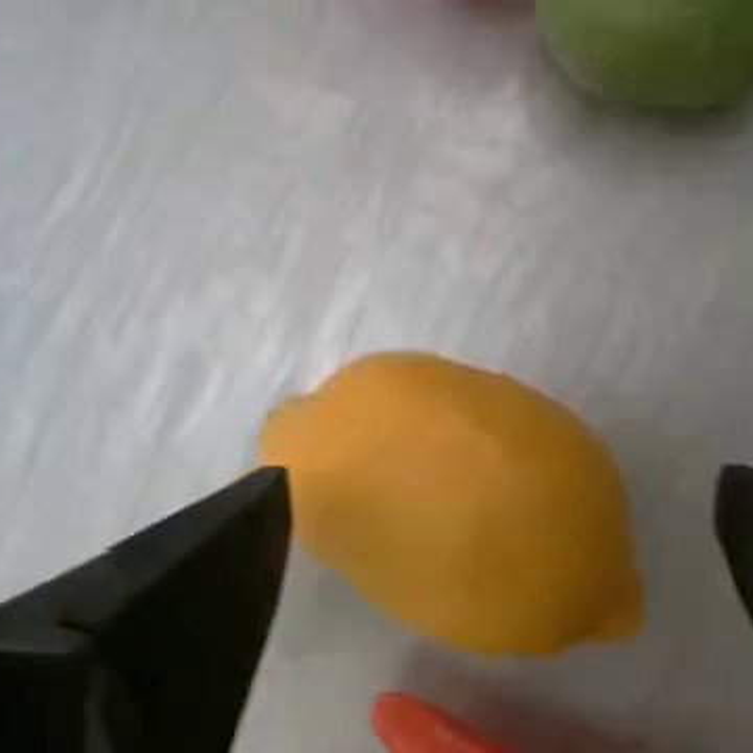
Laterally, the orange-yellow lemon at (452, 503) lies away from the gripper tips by 0.3 inches left.
